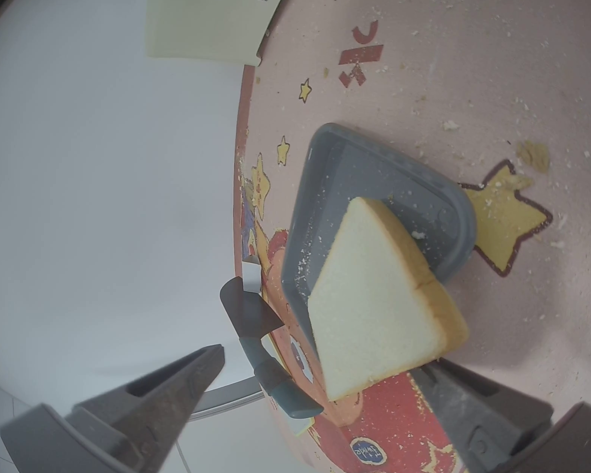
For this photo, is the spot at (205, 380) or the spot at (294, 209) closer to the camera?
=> spot at (205, 380)
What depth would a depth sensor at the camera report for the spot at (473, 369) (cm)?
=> 5.2
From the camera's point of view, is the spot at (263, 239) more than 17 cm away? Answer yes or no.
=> Yes
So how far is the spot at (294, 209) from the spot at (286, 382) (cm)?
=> 16.0
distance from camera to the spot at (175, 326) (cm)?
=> 63.4
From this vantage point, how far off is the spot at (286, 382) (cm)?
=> 15.8
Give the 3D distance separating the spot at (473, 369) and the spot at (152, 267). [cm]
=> 63.0
